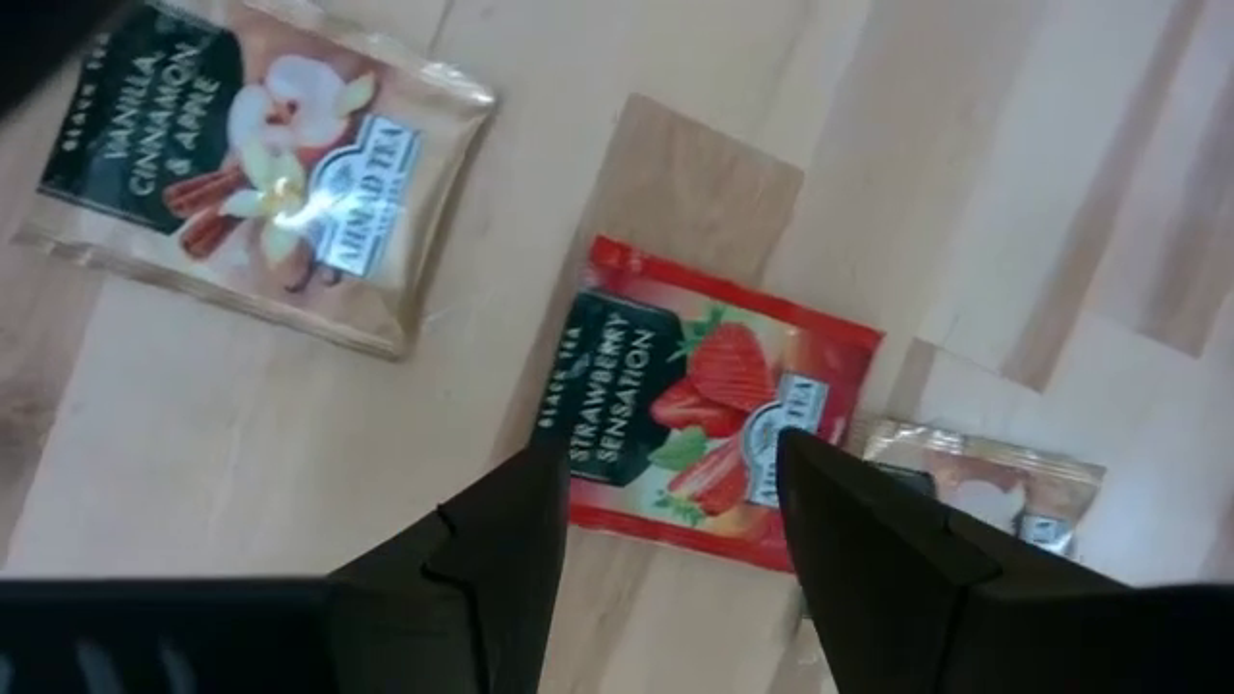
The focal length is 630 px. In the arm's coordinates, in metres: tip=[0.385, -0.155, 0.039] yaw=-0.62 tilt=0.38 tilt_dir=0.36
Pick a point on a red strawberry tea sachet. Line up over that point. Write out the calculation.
Red strawberry tea sachet: at (714, 434)
Going straight down, the gripper lands at: (630, 429)
Error right in the picture ≈ 0.021 m
Error up in the picture ≈ -0.001 m
Picture right, in the arm's axes = (cos(yaw), sin(yaw)) = (cos(-0.62), sin(-0.62)) = (0.814, -0.581)
Picture up, in the arm's axes = (-sin(yaw), cos(yaw)) = (0.581, 0.814)
Move = error right × picture right + error up × picture up = 0.021 × (0.814, -0.581) + (-0.001) × (0.581, 0.814) = (0.017, -0.013) m
New position = tip + move = (0.385, -0.155) + (0.017, -0.013) = (0.402, -0.168) m
Distance to move = √(0.017² + (-0.013)²) = 0.021 m
Lined up already (within 0.02 m)? 0.021 ≥ 0.02, so no
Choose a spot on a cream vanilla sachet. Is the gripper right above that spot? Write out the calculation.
Cream vanilla sachet: at (261, 176)
Going straight down, the gripper lands at: (630, 429)
Error right in the picture ≈ -0.077 m
Error up in the picture ≈ 0.054 m
Picture right, in the arm's axes = (cos(yaw), sin(yaw)) = (cos(-0.62), sin(-0.62)) = (0.814, -0.581)
Picture up, in the arm's axes = (-sin(yaw), cos(yaw)) = (0.581, 0.814)
Move = error right × picture right + error up × picture up = -0.077 × (0.814, -0.581) + 0.054 × (0.581, 0.814) = (-0.031, 0.089) m
New position = tip + move = (0.385, -0.155) + (-0.031, 0.089) = (0.354, -0.066) m
Distance to move = √((-0.031)² + 0.089²) = 0.094 m
Lined up (within 0.02 m)? 0.094 ≥ 0.02, so no
